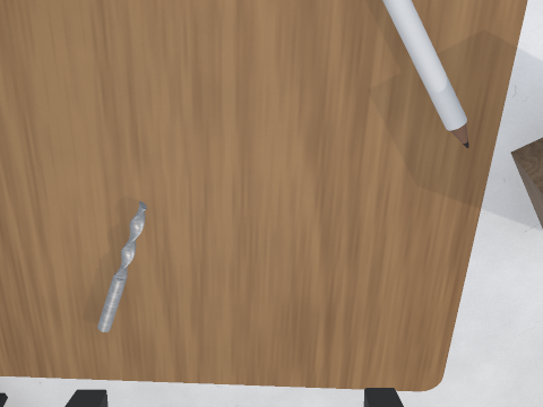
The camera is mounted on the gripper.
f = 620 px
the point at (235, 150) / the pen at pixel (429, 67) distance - 9.0 centimeters.
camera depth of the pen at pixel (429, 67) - 24.9 centimeters.
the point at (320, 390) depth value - 34.8 centimeters.
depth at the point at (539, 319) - 32.1 centimeters.
